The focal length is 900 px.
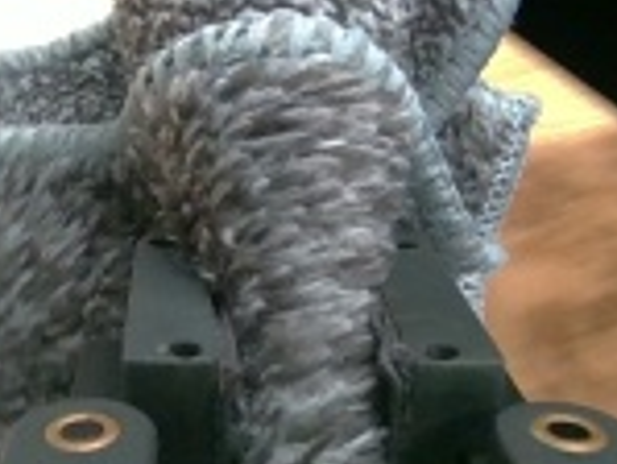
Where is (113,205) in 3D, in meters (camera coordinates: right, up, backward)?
(-0.028, 0.004, -0.126)

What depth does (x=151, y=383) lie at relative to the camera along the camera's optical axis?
0.08m

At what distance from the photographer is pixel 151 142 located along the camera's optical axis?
0.11 m

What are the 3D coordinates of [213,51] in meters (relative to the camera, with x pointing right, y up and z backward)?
(-0.011, 0.021, -0.108)

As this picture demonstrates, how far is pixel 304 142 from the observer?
10.3 centimetres

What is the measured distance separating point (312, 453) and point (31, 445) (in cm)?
2.8

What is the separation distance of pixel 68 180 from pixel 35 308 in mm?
20

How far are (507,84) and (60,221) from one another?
17.95 inches

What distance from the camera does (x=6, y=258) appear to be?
0.12 meters

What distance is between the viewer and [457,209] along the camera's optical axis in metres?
0.13

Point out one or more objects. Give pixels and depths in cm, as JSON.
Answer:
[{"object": "grey fuzzy cloth", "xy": [254, 229], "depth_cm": 9.9}]

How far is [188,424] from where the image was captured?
0.08 metres

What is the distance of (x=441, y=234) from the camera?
0.13 metres

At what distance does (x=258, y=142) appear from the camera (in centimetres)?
10.2
